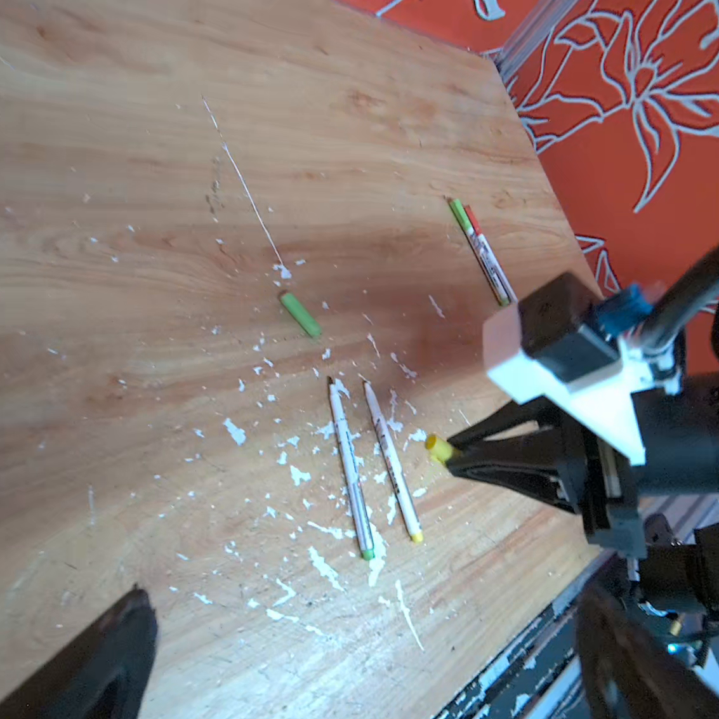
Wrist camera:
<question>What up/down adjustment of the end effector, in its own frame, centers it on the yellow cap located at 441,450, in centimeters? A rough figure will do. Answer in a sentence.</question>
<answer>The up/down move of the end effector in its own frame that lines it up with the yellow cap located at 441,450 is 8 cm down.</answer>
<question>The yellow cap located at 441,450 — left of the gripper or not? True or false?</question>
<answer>False.</answer>
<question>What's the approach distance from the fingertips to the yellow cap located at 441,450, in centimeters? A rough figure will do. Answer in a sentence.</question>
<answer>The forward offset of the yellow cap located at 441,450 from the gripper's fingertips along the tool axis is 16 cm.</answer>
